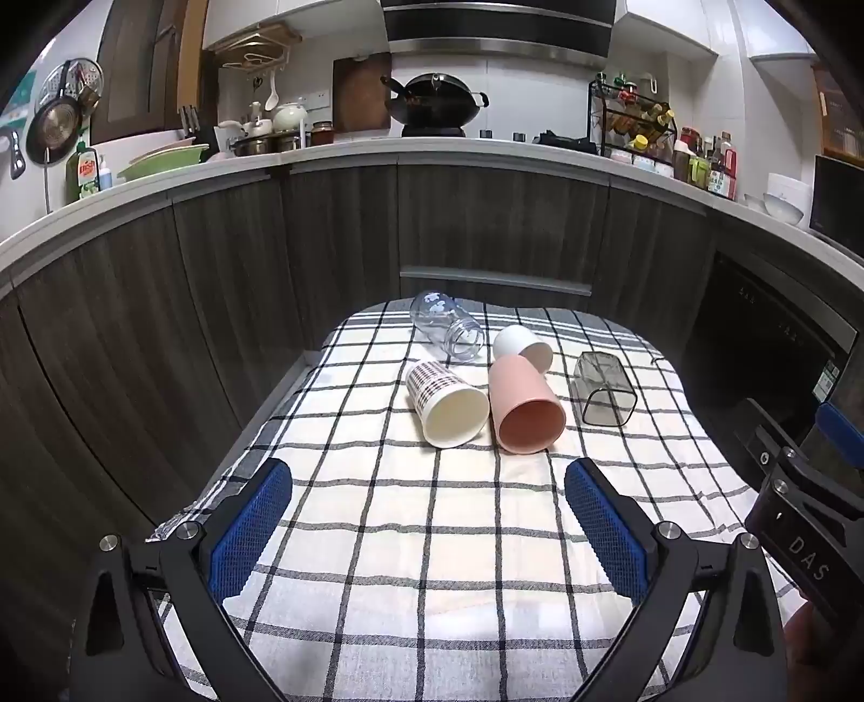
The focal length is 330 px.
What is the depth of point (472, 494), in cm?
29.9
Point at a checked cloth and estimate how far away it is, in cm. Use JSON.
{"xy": [415, 571], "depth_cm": 23.3}
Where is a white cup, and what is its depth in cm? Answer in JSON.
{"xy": [451, 408], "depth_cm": 33.0}
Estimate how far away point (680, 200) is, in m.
0.666
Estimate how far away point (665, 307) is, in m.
0.871
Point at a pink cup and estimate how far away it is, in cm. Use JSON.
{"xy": [517, 427], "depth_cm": 35.6}
